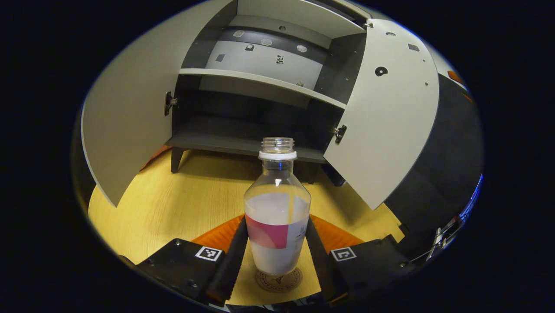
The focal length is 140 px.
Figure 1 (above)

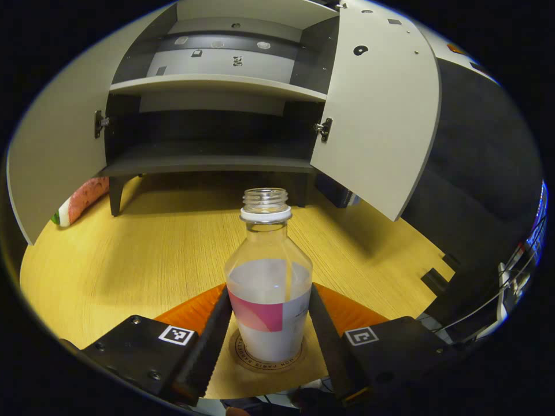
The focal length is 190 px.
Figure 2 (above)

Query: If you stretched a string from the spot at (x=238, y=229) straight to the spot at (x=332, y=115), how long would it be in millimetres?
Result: 281
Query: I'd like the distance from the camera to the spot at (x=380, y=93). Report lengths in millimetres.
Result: 184
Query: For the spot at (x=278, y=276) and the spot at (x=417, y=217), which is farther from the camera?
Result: spot at (x=417, y=217)
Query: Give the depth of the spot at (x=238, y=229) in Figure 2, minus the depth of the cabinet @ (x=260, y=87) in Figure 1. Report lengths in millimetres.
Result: -142
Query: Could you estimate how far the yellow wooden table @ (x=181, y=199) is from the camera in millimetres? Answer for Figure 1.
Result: 234
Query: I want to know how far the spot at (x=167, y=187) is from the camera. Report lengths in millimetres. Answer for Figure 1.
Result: 245
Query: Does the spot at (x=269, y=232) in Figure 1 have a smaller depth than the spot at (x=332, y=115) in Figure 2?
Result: Yes.
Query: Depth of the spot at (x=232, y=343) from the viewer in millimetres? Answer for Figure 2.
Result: 136
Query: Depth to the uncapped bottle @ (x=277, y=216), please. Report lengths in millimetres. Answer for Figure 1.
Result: 93
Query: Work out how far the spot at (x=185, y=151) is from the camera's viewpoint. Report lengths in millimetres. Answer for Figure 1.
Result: 375
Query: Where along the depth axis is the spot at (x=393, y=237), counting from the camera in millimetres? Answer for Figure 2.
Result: 360
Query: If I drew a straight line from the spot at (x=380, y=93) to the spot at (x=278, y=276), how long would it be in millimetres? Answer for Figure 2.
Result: 289
